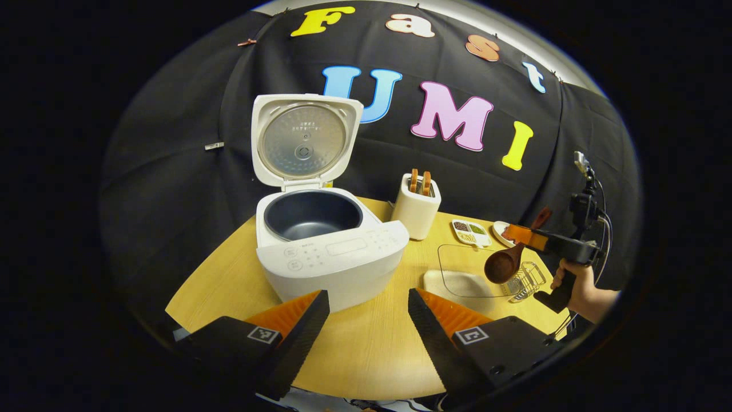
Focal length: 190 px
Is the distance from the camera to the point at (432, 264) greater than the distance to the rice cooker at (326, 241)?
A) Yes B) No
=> A
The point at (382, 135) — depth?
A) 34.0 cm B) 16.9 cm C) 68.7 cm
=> C
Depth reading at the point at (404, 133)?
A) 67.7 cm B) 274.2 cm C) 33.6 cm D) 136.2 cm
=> A
